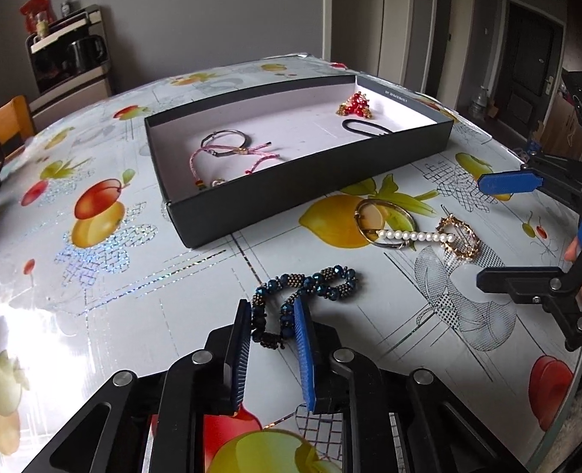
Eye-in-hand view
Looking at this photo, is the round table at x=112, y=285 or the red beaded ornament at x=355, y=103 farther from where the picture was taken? the red beaded ornament
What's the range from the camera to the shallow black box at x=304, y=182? 176 mm
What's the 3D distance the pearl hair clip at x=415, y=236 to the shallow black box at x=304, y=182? 84 mm
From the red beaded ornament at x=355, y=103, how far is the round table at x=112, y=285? 321 mm
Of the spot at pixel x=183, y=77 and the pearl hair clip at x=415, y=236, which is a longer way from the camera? the spot at pixel x=183, y=77
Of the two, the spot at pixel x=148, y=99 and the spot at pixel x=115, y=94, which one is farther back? the spot at pixel x=115, y=94
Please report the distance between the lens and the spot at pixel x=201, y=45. 1062 mm
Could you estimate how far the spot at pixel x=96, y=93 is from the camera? 701 mm
